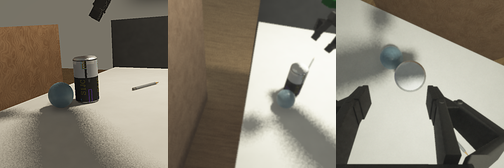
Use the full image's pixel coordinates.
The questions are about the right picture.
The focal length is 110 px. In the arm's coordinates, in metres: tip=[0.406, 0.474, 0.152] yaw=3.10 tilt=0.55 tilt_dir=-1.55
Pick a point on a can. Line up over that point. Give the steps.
Can: pixel (410, 76)
Going straight down, the gripper lands at: (406, 90)
Offset right in the picture ≈ 0.012 m
Offset up in the picture ≈ 0.032 m
Picture right, in the arm's axes = (cos(yaw), sin(yaw)) = (cos(3.10), sin(3.10)) = (-0.999, 0.042)
Picture up, in the arm's axes = (-sin(yaw), cos(yaw)) = (-0.042, -0.999)
Move = offset right * picture right + offset up * picture up = 0.012 * (-0.999, 0.042) + 0.032 * (-0.042, -0.999) = (-0.013, -0.031) m
Target = tip + move = (0.406, 0.474) + (-0.013, -0.031) = (0.393, 0.443) m
Distance to move = sqrt((-0.013)^2 + (-0.031)^2) = 0.034 m
Lined up before the move (within 0.02 m)? 0.034 >= 0.02, so no
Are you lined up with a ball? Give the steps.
Ball: pixel (391, 57)
Going straight down, the gripper lands at: (406, 90)
Offset right in the picture ≈ -0.038 m
Offset up in the picture ≈ 0.087 m
Picture right, in the arm's axes = (cos(yaw), sin(yaw)) = (cos(3.10), sin(3.10)) = (-0.999, 0.042)
Picture up, in the arm's axes = (-sin(yaw), cos(yaw)) = (-0.042, -0.999)
Move = offset right * picture right + offset up * picture up = -0.038 * (-0.999, 0.042) + 0.087 * (-0.042, -0.999) = (0.034, -0.089) m
Target = tip + move = (0.406, 0.474) + (0.034, -0.089) = (0.440, 0.385) m
Distance to move = sqrt(0.034^2 + (-0.089)^2) = 0.095 m
Lined up (within 0.02 m)? 0.095 >= 0.02, so no
